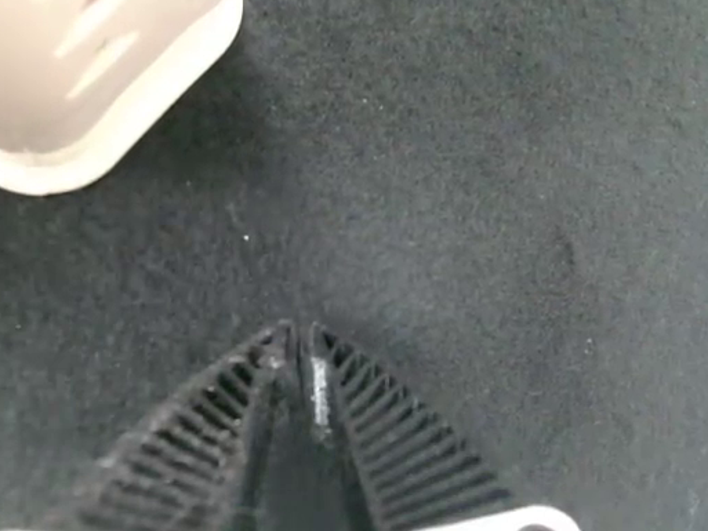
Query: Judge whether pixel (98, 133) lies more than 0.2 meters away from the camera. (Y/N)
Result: N.
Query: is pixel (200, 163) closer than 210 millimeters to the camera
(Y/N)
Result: Y.
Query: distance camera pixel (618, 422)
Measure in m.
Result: 0.172 meters.
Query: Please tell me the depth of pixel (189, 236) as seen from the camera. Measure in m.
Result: 0.138 meters.
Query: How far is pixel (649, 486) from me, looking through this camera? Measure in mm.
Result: 174 millimeters.
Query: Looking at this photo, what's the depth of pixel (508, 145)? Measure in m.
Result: 0.168 meters.
